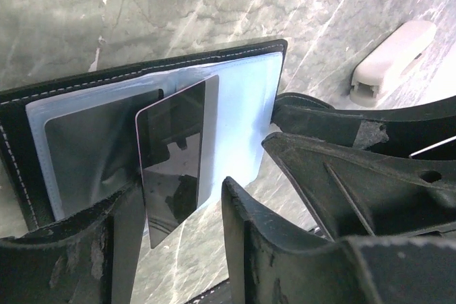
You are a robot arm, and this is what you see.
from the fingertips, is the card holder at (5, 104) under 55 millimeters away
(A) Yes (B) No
(B)

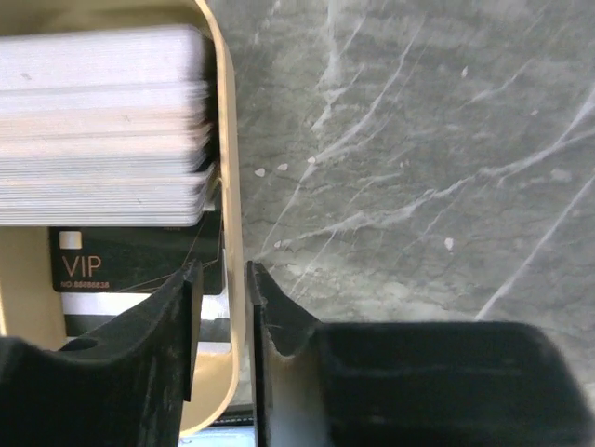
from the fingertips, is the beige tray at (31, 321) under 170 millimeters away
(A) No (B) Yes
(B)

